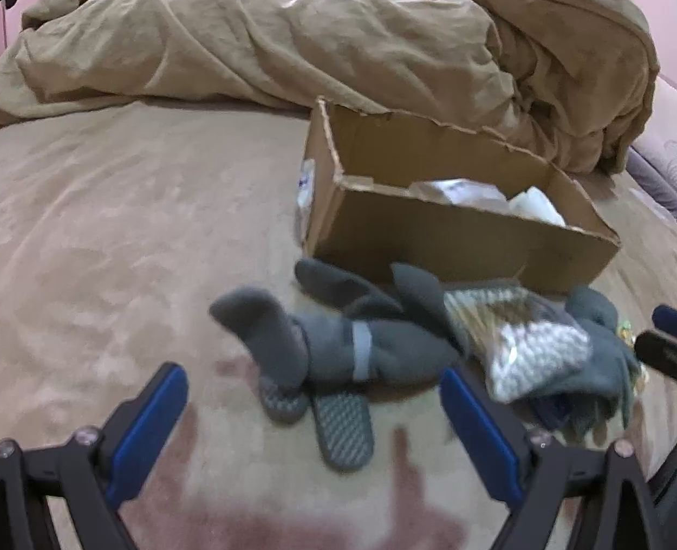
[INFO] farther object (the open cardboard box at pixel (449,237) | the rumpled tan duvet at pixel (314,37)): rumpled tan duvet
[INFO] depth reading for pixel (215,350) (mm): 154
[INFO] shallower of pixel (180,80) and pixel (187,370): pixel (187,370)
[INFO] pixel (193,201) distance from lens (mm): 228
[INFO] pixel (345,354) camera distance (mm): 133
